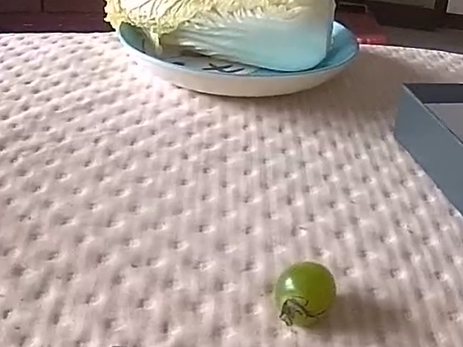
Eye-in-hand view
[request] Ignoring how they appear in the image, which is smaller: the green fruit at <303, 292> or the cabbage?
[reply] The green fruit.
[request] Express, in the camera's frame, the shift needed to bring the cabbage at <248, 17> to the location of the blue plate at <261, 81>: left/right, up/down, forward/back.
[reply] Right: 0.4 inches; down: 2.3 inches; back: 0.9 inches.
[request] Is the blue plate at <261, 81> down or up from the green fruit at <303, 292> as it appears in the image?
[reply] Up.
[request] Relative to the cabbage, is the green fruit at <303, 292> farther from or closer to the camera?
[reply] Closer.
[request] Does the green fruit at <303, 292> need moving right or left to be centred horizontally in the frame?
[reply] Left.
